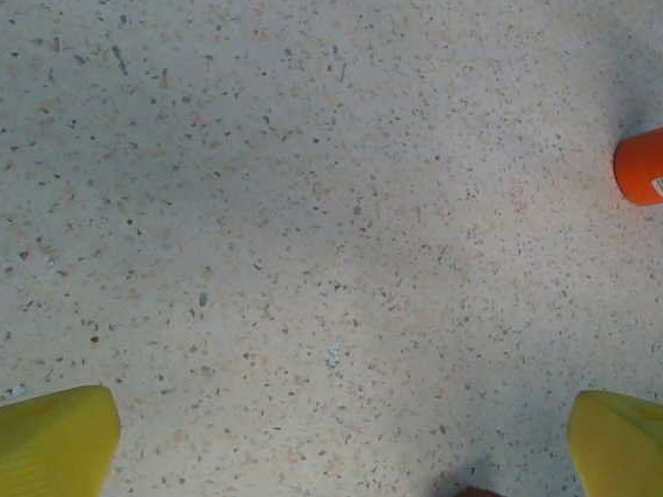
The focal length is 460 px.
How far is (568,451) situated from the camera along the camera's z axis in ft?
0.878

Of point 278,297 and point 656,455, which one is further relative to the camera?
point 278,297

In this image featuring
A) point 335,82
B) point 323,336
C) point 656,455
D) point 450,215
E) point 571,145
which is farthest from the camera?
point 571,145

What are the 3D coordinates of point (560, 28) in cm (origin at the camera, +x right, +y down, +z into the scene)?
(16.5, -15.9, 32.5)

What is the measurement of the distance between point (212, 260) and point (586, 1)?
1.148 feet

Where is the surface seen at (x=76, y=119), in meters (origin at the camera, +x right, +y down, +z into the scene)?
(-0.098, -0.050, 0.175)

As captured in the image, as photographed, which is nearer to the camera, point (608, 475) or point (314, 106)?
point (608, 475)

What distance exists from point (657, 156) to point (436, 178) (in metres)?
0.170

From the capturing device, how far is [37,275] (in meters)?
0.162

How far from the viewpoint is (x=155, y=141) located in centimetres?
18.7

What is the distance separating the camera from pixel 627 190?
325 mm

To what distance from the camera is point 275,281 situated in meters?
0.202

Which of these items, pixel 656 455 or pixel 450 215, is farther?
pixel 450 215

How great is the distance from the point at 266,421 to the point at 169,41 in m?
0.166

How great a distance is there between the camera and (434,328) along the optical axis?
23.7 cm

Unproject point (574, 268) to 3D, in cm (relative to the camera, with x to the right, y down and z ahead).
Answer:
(15.7, 1.3, 29.4)

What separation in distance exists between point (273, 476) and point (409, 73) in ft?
0.701

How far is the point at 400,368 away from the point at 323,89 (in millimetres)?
143

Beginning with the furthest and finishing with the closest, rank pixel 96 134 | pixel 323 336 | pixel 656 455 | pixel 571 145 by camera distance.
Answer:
pixel 571 145 → pixel 323 336 → pixel 96 134 → pixel 656 455

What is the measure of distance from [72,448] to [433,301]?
7.36 inches

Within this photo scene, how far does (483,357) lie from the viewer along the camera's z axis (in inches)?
9.79

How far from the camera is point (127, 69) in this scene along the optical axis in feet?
0.609

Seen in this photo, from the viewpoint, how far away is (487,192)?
0.268m
